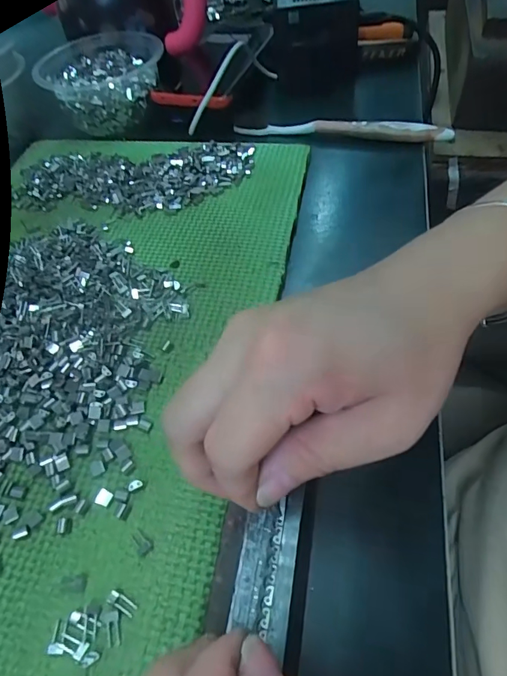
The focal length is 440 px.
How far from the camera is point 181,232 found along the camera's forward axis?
0.32 m

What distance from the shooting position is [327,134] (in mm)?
381

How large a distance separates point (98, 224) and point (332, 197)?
178 mm

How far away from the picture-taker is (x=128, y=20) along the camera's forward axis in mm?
434

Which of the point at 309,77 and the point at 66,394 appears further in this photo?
the point at 309,77

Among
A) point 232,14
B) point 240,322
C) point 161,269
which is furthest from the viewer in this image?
point 232,14

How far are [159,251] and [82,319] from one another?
0.246ft

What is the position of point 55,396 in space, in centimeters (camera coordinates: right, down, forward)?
(-10.7, 3.2, 23.7)

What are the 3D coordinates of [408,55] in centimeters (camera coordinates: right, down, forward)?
(15.7, -28.7, 44.7)

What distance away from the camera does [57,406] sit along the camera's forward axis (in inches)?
9.22

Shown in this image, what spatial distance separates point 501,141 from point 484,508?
304 millimetres

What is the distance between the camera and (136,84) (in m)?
0.39

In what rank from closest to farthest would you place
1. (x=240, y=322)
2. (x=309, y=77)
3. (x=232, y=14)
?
(x=240, y=322), (x=309, y=77), (x=232, y=14)

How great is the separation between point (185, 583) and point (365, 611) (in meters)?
0.07

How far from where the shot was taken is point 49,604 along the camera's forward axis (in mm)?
182

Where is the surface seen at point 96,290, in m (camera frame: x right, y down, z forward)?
(-0.100, -0.030, 0.281)

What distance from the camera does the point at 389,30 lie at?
427 millimetres

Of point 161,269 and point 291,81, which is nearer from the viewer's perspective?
point 161,269

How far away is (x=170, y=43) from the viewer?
44.8cm

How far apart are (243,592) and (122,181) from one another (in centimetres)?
29.8

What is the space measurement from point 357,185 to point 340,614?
0.952 feet

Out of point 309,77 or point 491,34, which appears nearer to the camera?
point 491,34

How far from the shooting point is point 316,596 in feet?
0.59
